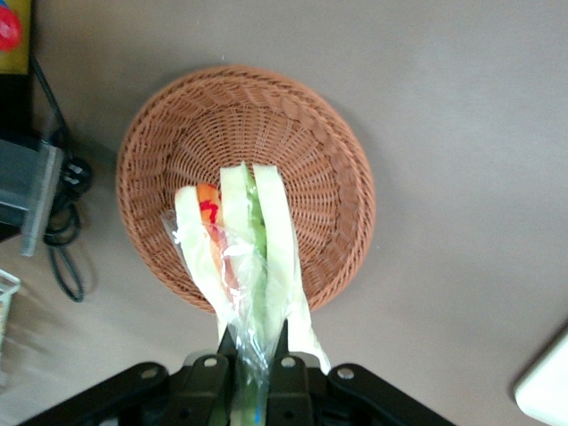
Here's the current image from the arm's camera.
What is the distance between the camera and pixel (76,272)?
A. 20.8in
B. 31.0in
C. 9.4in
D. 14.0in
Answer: A. 20.8in
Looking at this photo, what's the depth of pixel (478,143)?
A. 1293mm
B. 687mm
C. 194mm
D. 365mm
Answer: D. 365mm
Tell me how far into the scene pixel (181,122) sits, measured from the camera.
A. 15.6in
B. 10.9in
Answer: A. 15.6in
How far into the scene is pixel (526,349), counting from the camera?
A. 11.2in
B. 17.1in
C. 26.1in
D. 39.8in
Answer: B. 17.1in
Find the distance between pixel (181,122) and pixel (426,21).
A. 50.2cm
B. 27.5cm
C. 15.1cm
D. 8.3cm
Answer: B. 27.5cm
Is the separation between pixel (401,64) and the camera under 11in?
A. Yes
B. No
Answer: B. No
